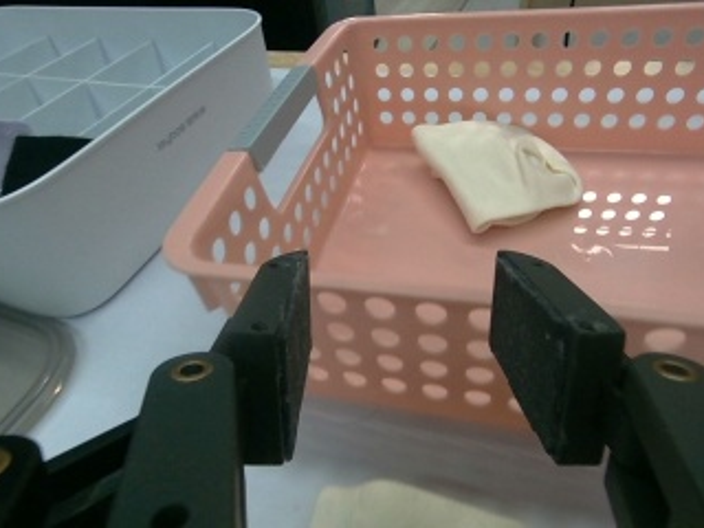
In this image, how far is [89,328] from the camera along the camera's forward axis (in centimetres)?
24.9

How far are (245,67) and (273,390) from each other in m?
0.285

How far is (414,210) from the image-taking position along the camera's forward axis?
0.904ft

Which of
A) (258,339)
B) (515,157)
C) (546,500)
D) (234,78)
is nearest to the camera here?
(258,339)

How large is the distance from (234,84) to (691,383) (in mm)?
301

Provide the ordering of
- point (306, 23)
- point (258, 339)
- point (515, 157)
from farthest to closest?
point (306, 23) > point (515, 157) > point (258, 339)

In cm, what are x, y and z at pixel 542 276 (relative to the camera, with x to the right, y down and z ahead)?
(3.6, 0.2, 8.9)

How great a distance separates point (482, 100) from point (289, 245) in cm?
15.7

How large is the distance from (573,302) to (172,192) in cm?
24.9

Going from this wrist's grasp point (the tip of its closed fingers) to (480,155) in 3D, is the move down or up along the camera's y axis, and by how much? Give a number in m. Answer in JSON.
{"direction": "up", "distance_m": 0.067}

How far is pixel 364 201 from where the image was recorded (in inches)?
11.39

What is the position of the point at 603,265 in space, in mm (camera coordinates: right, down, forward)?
(122, 1, 228)

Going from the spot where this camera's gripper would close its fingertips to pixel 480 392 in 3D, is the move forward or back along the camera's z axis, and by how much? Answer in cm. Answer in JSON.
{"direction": "forward", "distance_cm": 5.0}

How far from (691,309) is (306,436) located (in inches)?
6.82

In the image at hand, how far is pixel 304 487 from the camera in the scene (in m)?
0.176

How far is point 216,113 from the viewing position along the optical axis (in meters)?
0.297

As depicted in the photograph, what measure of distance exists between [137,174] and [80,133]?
0.457ft

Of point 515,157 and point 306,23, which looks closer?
point 515,157

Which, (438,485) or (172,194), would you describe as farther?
(172,194)

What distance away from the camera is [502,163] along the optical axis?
259 mm

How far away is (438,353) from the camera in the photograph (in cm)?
15.0

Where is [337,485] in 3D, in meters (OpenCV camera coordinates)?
(-0.005, 0.081, 0.175)

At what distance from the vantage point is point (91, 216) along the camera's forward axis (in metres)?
0.232

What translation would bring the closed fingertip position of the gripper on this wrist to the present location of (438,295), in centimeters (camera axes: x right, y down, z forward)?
(1.2, 0.2, 1.6)

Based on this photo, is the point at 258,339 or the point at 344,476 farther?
the point at 344,476

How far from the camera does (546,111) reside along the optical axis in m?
0.282

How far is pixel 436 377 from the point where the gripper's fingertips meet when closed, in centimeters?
6.1
